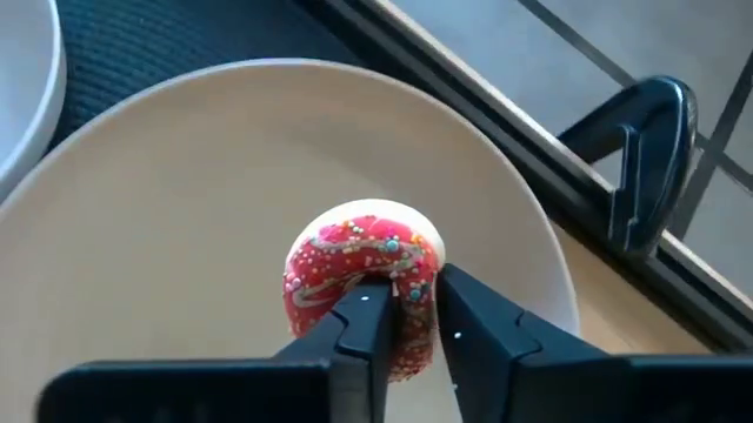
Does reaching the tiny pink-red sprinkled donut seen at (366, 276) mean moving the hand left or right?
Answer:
Left.
